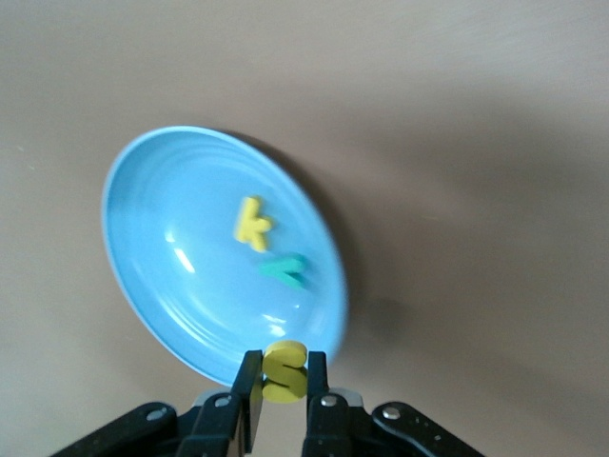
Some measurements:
Query: Need to know the nearer one: the point at column 405, row 307 or the round medium-blue plate at column 143, row 237.
Result: The point at column 405, row 307
Query: Which is more close to camera, the point at column 317, row 105 or the point at column 280, row 240?
Result: The point at column 317, row 105
Query: Tell me how far into the scene the point at column 377, row 182 sits, measured from the camera. Round it.
Result: 0.20 metres
Query: What's the z-distance of the point at column 353, row 283 from the camera? Round it.
Result: 0.23 metres
Query: Estimate how far from the lens the point at column 230, row 198 is. Round it.
Result: 0.24 metres
Query: Estimate how far from the lens the point at column 422, row 322 is. Round it.
Result: 0.23 metres
Query: how far is the point at column 317, row 105 from the round medium-blue plate at column 143, row 237 in real life
Round it.
Result: 0.17 metres
